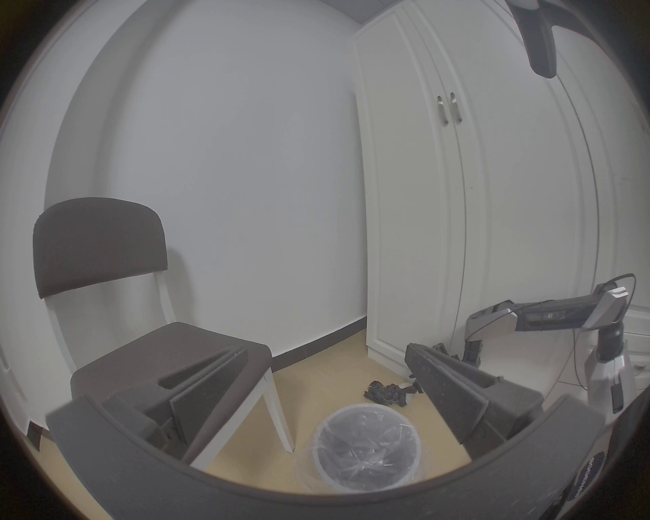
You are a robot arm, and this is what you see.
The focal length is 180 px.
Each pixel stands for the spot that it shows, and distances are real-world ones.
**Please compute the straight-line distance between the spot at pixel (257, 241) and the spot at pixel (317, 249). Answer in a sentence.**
Going straight from the spot at pixel (257, 241) to the spot at pixel (317, 249) covers 29.1 centimeters.

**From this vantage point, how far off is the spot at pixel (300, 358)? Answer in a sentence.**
From the lens, the spot at pixel (300, 358) is about 85.9 centimeters away.

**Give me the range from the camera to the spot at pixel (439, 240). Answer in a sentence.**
Measured from the camera, the spot at pixel (439, 240) is 49.7 centimeters away.

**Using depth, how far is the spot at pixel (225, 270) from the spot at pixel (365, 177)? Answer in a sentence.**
The distance from the spot at pixel (225, 270) to the spot at pixel (365, 177) is 68.9 centimeters.

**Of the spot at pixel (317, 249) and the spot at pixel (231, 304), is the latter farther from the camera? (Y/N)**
N

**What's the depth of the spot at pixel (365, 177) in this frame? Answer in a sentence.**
The spot at pixel (365, 177) lies at roughly 70.4 centimeters from the camera.

